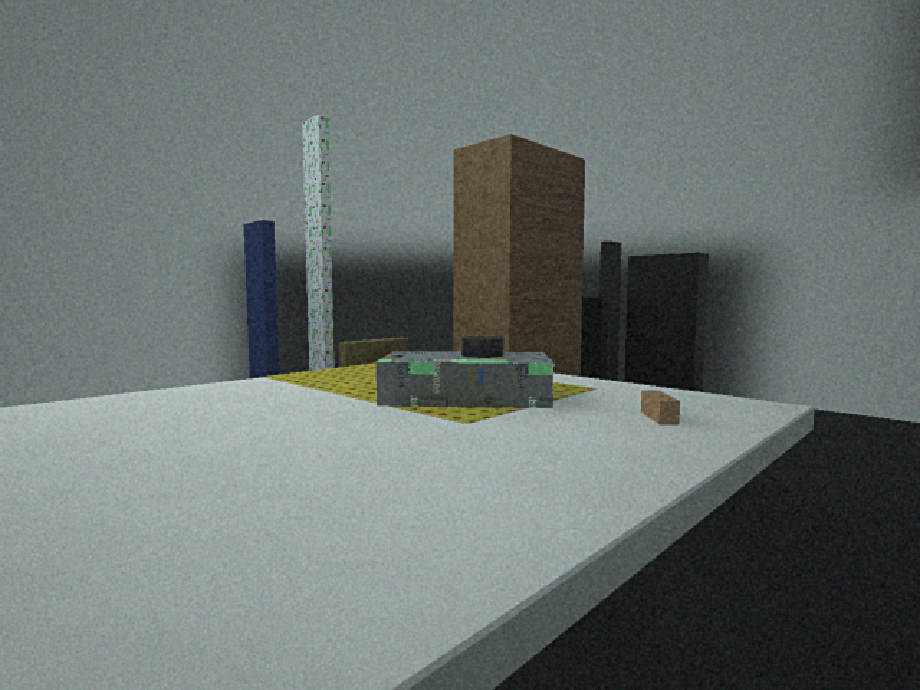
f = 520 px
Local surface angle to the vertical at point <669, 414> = 0 deg
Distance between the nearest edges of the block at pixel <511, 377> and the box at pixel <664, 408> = 0.10 metres
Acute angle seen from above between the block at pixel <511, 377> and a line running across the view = 3 deg
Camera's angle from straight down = 84 deg
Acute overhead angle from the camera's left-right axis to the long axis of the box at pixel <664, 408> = 89 deg
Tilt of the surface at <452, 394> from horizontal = 90 deg
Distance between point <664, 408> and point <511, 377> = 0.17 metres
